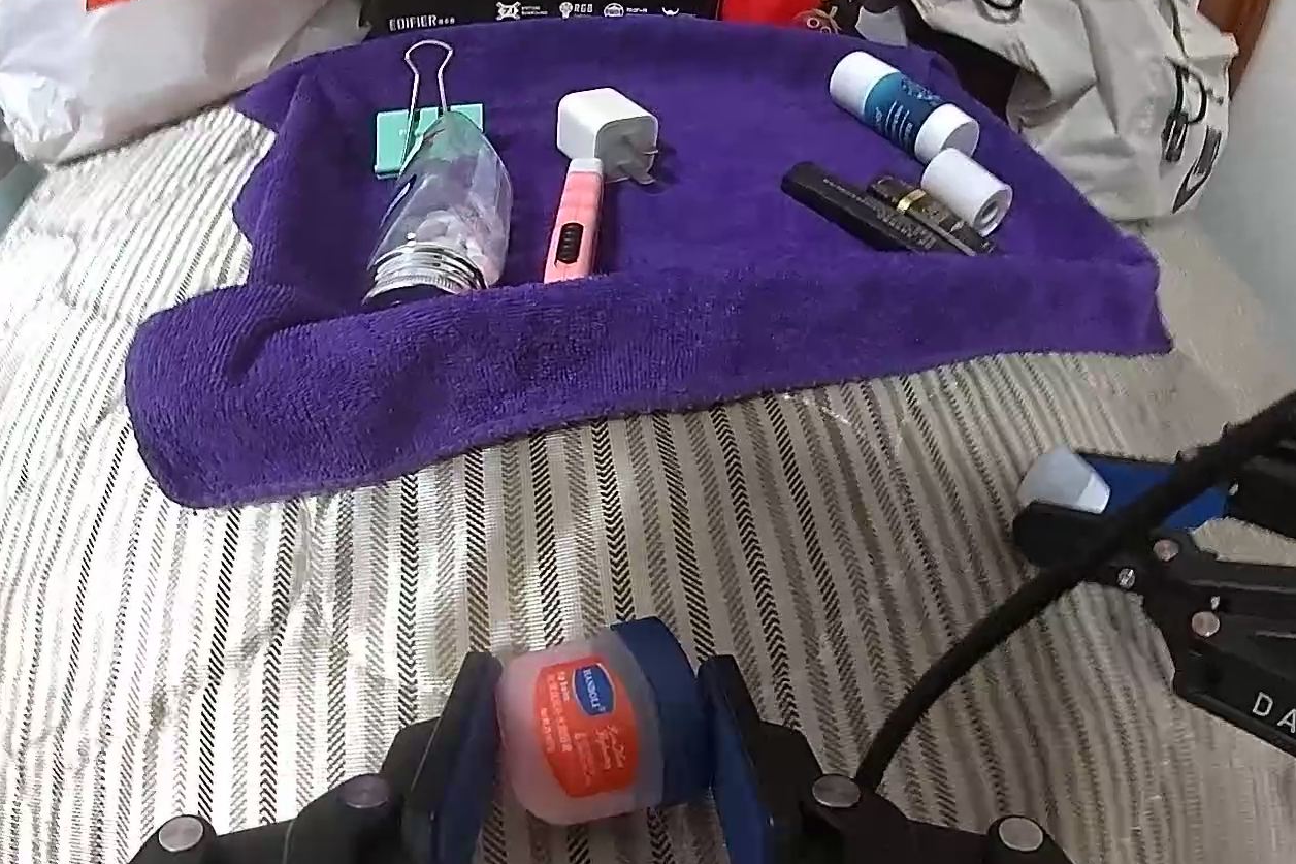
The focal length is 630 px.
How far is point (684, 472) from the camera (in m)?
0.154
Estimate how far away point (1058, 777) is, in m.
0.117
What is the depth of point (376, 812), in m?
0.073
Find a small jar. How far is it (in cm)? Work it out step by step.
Location: (606, 728)
Edges: (503, 743), (703, 702)
Apparent size = sqrt((703 - 503)**2 + (743 - 702)**2) = 204 px
Real size ~ 3.6 cm
Depth = focal length * real size / apparent size = 630 * 3.6 / 204 = 11.1 cm
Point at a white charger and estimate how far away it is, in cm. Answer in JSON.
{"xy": [600, 122], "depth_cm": 18.7}
